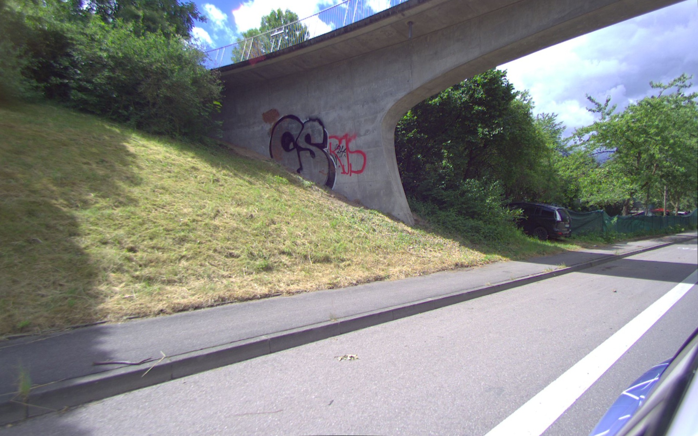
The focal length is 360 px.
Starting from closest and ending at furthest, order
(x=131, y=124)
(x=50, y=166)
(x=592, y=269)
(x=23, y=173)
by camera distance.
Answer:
(x=23, y=173) → (x=50, y=166) → (x=592, y=269) → (x=131, y=124)

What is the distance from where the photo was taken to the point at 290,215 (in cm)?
984

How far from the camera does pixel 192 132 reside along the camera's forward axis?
1389 centimetres

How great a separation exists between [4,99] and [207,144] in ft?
20.7

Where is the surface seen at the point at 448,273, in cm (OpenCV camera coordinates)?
(238, 131, 828)

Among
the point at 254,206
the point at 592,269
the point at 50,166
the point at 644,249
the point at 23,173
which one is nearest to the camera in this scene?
the point at 23,173

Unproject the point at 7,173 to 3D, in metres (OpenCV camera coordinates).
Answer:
(-5.87, -0.67, 6.29)

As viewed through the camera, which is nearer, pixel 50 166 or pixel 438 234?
pixel 50 166

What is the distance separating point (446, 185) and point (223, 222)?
12857 mm

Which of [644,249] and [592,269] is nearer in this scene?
[592,269]

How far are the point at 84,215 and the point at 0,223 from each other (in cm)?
107

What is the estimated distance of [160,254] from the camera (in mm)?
5931

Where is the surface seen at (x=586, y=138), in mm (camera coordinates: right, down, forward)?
(15419, -4601, 22932)

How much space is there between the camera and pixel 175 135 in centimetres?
1298

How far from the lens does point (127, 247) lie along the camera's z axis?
5.85 metres

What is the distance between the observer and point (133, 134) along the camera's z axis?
10.9 meters

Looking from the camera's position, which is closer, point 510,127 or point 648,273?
point 648,273

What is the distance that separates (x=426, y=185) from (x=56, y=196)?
46.2ft

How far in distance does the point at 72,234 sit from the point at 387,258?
6277 millimetres

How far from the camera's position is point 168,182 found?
8379 millimetres

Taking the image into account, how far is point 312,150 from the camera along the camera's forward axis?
643 inches

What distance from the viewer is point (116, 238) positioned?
589 cm

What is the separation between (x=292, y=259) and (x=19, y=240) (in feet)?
13.9
